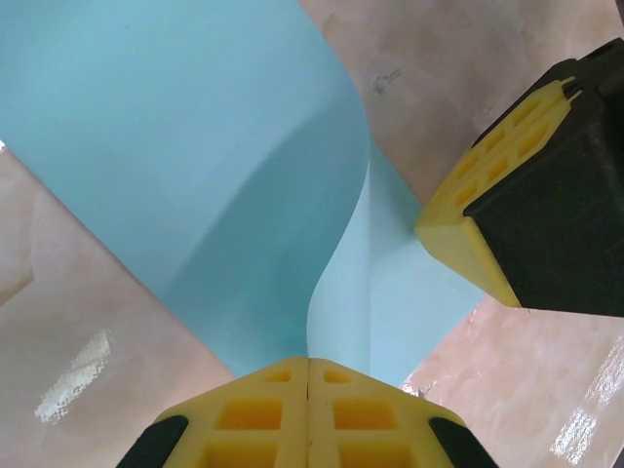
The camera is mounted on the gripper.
<question>Find the distance between the point at 394,261 and the camera.</question>
<answer>15.2 cm</answer>
<question>Need to know if the point at 281,320 is further from the camera than the point at 584,199. (yes/no)</question>
<answer>Yes</answer>
<question>how far away is the point at 603,338 from the camera in this shot</question>
<answer>18.9 cm</answer>
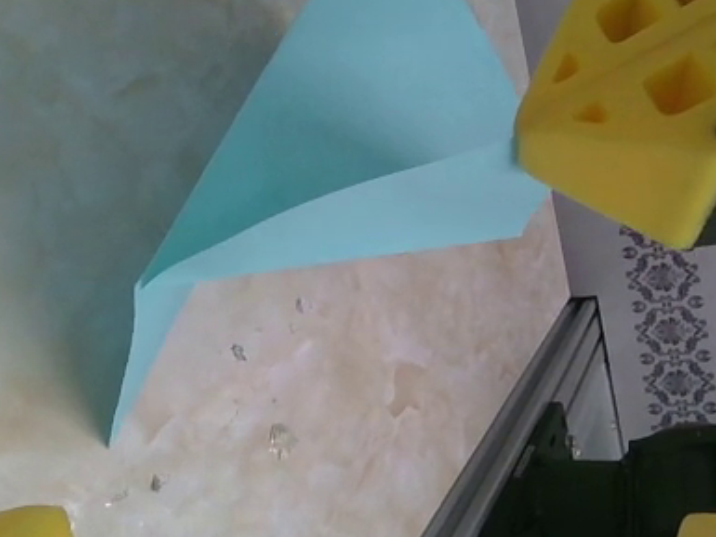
<question>Find the distance between the point at 203,379 and the camera.</question>
<answer>25.2 cm</answer>
<question>Need to know if the point at 101,65 is further from the camera than the point at 231,28. (yes/no)</question>
<answer>No</answer>
<question>how far away is the point at 677,32 from the camera in this shot</question>
<answer>11.6 cm</answer>
